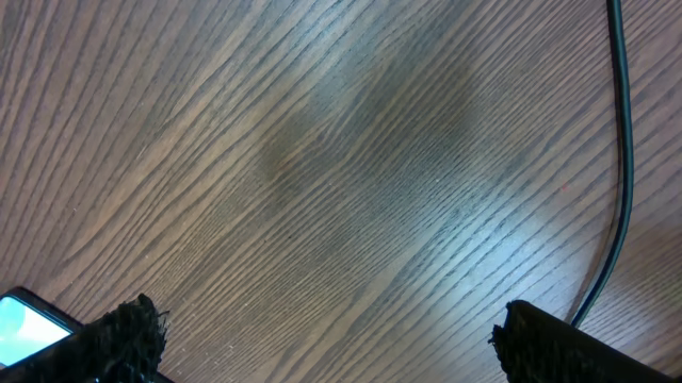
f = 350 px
relative position of the phone seen at 36,325 wrt fingertips in gripper coords
Report lengths in mm. Positive means left and up and forward.
[226, -127, 117]
